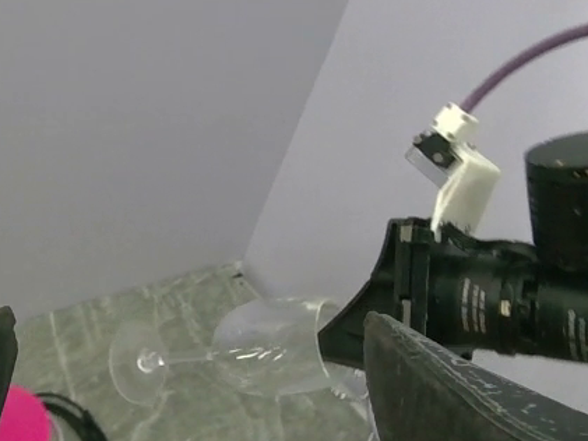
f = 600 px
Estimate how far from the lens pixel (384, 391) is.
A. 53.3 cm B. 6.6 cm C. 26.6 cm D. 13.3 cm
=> D.
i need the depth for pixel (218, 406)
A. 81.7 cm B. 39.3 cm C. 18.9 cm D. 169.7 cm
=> A.
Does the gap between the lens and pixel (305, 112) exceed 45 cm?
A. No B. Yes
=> B.
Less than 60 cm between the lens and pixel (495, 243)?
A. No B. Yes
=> B.
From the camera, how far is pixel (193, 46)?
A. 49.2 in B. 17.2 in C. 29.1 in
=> C.
